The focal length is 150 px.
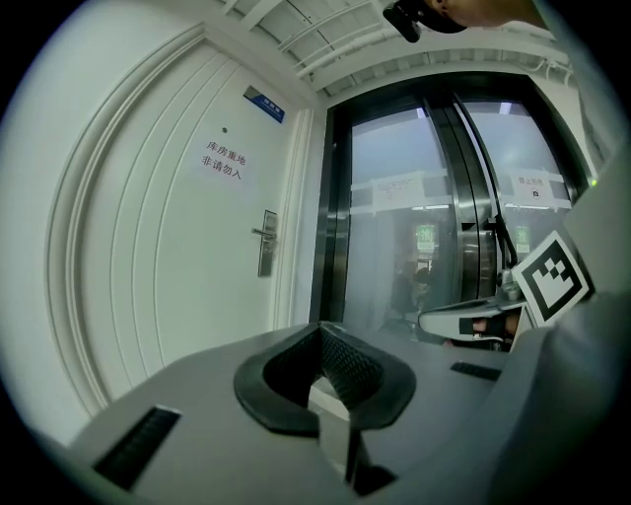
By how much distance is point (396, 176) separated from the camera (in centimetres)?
81.8

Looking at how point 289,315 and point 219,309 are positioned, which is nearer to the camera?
point 219,309

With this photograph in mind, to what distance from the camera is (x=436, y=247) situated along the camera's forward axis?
2.156 feet

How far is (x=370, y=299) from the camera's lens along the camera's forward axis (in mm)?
862

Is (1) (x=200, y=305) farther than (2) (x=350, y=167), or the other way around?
(2) (x=350, y=167)

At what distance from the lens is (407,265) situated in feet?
2.45

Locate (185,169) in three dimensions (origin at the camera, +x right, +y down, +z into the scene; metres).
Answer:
(-0.482, -0.308, 0.405)

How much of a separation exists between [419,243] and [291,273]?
0.72 meters

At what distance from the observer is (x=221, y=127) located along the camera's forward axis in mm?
477

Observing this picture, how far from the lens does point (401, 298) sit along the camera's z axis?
0.75 metres

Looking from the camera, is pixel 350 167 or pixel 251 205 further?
pixel 350 167

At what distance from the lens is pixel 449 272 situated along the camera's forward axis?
0.60 m

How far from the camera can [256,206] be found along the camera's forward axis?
66.9 centimetres

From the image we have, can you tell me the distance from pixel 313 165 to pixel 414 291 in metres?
1.01

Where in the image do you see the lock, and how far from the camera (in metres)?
[267,242], 0.715 metres

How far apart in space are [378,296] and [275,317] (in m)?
0.60

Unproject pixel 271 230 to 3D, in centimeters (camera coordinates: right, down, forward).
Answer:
(-22.5, -11.0, 73.4)

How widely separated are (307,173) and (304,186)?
0.386 ft
